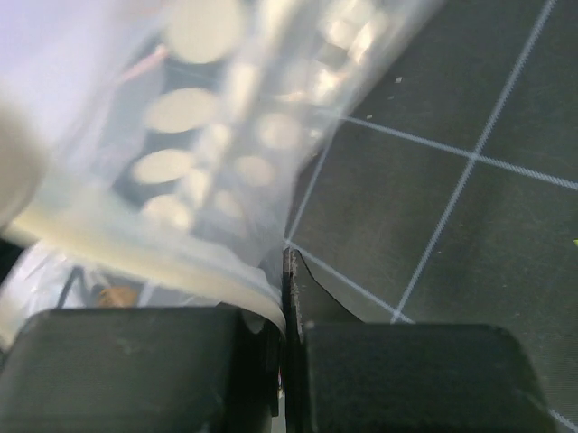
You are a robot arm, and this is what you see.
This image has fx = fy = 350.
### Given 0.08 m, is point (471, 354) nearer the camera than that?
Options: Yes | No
Yes

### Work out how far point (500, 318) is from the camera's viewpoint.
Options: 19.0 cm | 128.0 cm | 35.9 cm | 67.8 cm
19.0 cm

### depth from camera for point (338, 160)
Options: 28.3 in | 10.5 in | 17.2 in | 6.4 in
10.5 in

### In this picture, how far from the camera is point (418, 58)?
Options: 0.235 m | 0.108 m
0.235 m

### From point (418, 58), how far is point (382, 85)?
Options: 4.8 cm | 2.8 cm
2.8 cm

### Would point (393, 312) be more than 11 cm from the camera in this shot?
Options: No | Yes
Yes

